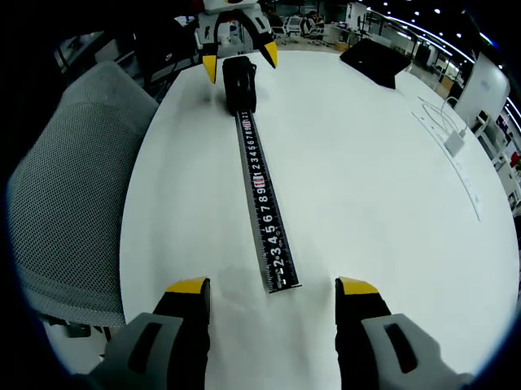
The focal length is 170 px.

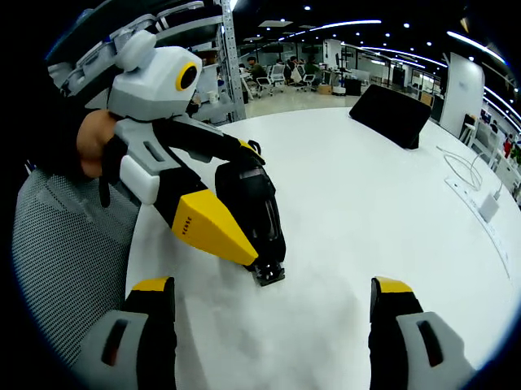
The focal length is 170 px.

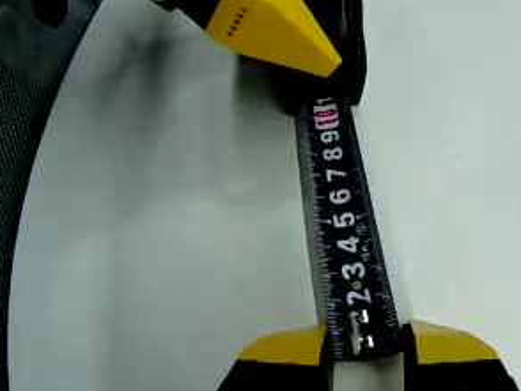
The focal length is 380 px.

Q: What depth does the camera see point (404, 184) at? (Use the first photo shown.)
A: Approximately 6.9 inches.
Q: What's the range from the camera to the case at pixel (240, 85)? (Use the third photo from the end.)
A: Estimated at 7.8 inches.
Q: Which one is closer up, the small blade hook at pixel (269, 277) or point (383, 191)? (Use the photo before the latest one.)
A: It looks like the small blade hook at pixel (269, 277) is nearer.
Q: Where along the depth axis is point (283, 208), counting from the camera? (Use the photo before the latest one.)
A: The camera is 8.5 inches from point (283, 208).
